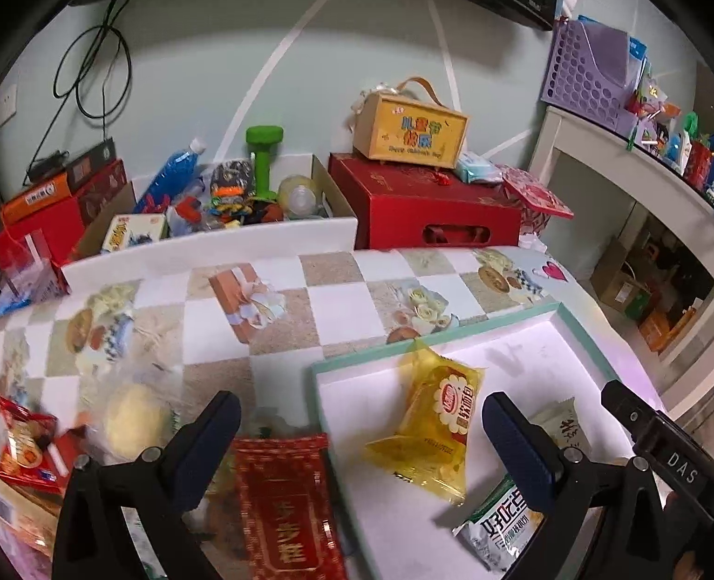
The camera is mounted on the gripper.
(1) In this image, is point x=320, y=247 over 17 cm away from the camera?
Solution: Yes
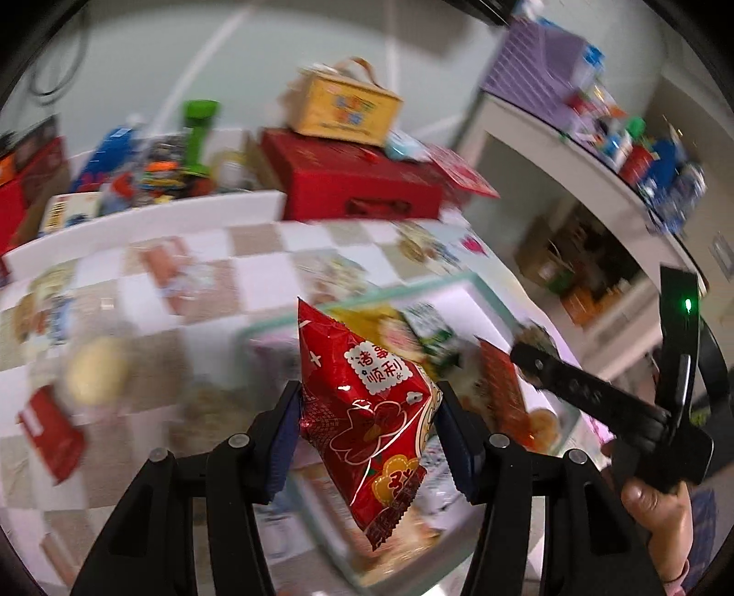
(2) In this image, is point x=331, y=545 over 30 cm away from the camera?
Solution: No
